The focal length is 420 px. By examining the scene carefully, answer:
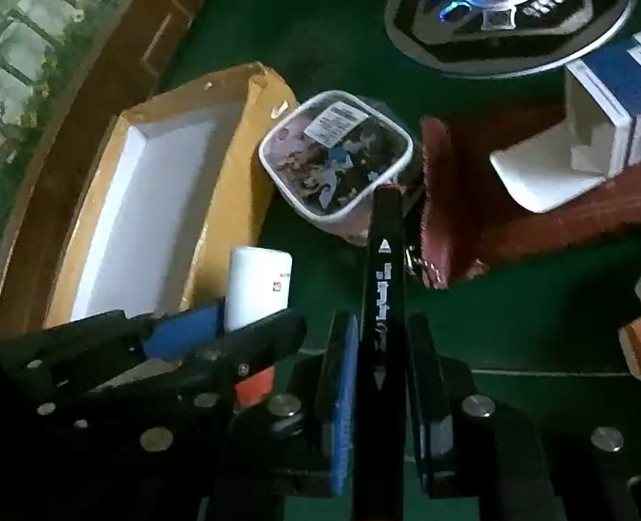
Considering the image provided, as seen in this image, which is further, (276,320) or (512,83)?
(512,83)

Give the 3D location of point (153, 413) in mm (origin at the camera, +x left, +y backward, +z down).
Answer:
(50, -114, 46)

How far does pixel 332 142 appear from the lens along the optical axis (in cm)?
23.1

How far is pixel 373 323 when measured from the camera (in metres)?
0.125

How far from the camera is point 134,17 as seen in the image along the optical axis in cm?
106.4

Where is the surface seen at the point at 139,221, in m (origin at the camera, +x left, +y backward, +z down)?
(0.175, -0.382, -0.033)

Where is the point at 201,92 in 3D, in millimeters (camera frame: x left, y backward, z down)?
(107, -338, -141)

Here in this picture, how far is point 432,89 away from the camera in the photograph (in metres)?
0.246

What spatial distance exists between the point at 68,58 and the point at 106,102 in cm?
18.9

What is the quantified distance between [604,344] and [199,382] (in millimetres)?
159

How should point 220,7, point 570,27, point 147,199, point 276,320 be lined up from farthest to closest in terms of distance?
point 220,7 > point 147,199 > point 570,27 > point 276,320

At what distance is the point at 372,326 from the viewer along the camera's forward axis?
12.4 cm

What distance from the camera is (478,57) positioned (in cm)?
23.3

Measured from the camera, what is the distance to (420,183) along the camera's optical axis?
20.8 cm

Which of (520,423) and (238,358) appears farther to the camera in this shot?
(238,358)

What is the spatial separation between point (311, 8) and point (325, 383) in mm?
386

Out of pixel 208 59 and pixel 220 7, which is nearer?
pixel 208 59

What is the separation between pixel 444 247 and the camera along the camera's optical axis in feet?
0.610

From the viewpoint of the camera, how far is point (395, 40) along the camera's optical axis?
280 mm

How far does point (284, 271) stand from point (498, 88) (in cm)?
16.3

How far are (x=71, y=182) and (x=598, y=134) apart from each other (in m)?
1.142

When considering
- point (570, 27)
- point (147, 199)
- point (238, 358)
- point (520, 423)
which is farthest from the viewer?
point (147, 199)

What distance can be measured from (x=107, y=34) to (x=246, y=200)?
1121 mm
